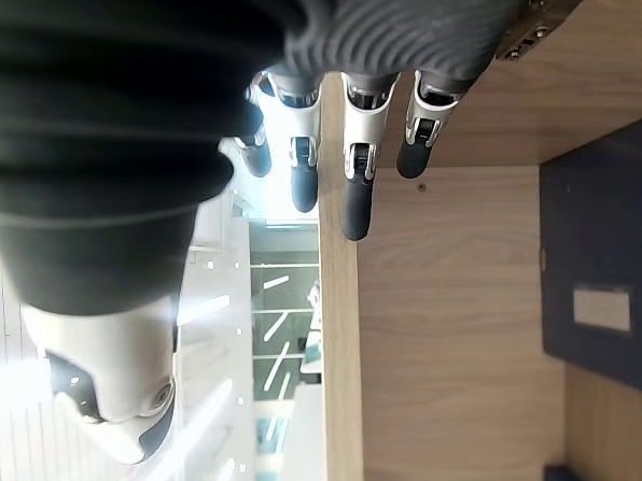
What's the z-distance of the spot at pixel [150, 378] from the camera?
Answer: 3.0 inches
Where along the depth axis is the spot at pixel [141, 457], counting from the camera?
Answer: 3.4 inches
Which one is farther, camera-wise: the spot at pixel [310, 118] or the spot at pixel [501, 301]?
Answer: the spot at pixel [501, 301]
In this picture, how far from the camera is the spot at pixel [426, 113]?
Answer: 5.4 inches
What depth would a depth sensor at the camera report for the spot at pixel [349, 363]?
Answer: 7.1 inches
